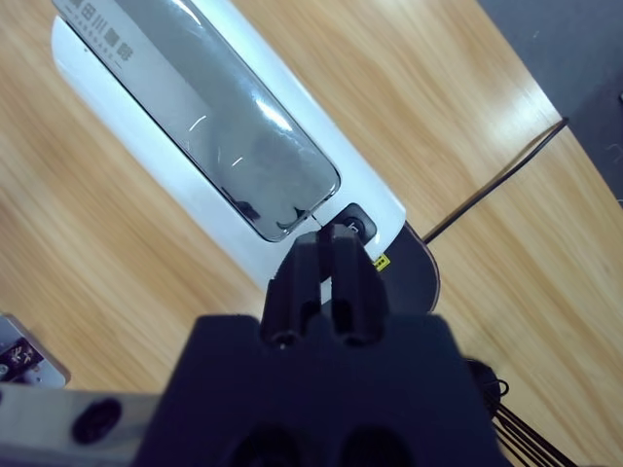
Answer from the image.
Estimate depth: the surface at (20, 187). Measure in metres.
about 0.322 metres
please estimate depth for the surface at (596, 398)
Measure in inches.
about 16.4 inches
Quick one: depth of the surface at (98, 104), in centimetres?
about 14.5 centimetres
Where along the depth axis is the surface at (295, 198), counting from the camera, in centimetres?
about 14.4 centimetres
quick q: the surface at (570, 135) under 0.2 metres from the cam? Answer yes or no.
no
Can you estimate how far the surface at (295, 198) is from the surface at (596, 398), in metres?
about 0.566 metres
